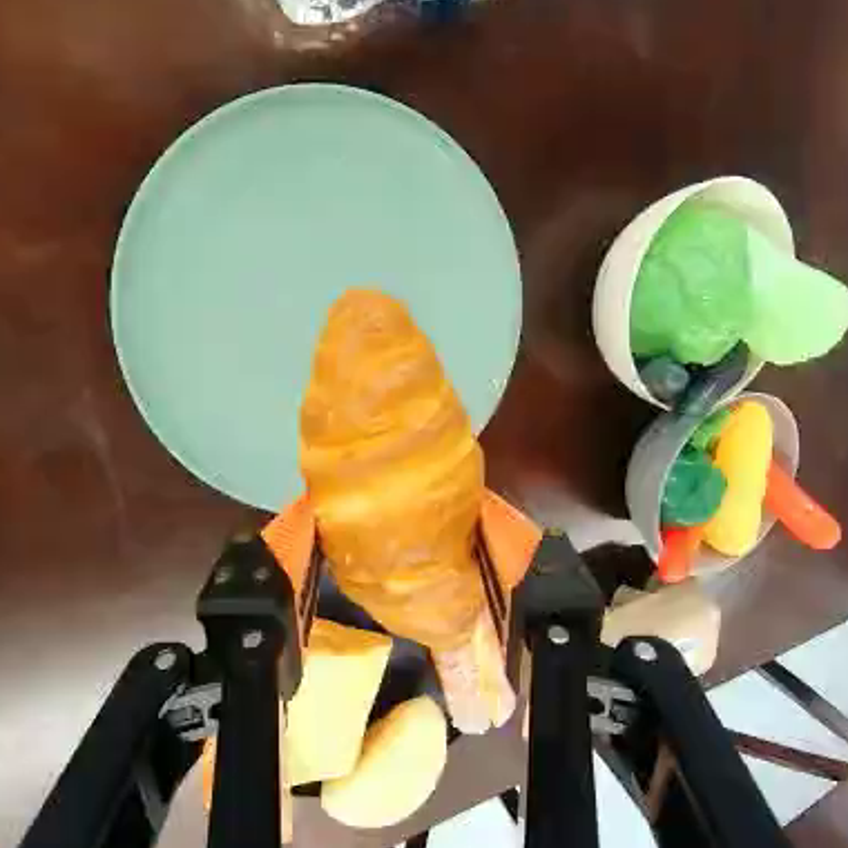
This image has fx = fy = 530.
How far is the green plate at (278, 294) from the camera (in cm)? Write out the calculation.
Actual size ~ 24.5 cm
Edges: (119, 358), (501, 207)
Apparent size = sqrt((501 - 119)**2 + (358 - 207)**2) = 411 px
Depth = focal length * actual size / apparent size = 530 * 24.5 / 411 = 31.6 cm
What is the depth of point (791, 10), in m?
0.41
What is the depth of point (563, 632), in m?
0.13
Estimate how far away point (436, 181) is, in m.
0.33
